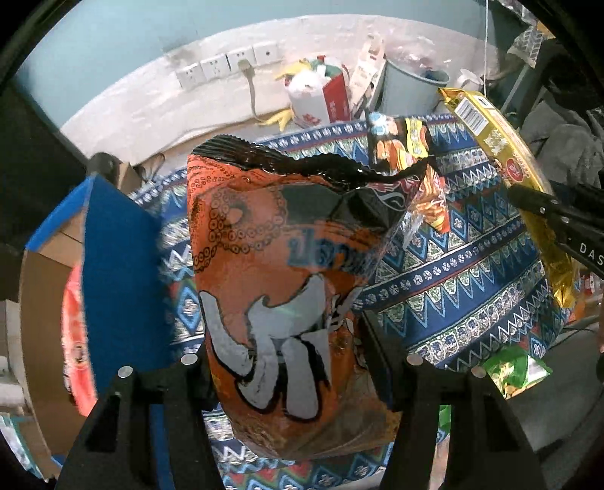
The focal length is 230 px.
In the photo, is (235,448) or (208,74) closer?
(235,448)

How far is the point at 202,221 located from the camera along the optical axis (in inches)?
2.86

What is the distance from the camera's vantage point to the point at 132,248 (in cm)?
18.5

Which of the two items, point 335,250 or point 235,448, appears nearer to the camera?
point 335,250

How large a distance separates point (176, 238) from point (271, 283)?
0.684 feet

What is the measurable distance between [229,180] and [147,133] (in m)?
0.910

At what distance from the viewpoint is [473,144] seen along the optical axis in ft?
0.911

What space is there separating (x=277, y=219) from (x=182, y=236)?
0.202m

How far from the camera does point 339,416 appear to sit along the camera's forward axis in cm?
7.3

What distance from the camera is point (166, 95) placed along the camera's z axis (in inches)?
21.67

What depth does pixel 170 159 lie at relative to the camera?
0.785m

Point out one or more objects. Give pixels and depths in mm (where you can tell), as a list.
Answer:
- red-orange pack (74, 339)
- black-and-yellow bag (399, 140): 242 mm
- green packet (516, 374)
- orange snack bag (286, 270): 68 mm
- patterned table (472, 270): 228 mm

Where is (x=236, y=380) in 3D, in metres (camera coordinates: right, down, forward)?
(-0.021, 0.042, 0.067)

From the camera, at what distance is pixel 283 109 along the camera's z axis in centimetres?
78.3

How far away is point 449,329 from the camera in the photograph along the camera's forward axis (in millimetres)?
205

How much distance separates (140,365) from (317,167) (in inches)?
7.62

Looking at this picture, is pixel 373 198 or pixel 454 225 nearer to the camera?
pixel 373 198

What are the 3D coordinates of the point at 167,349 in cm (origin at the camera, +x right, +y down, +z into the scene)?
(-13.3, 9.6, 19.0)
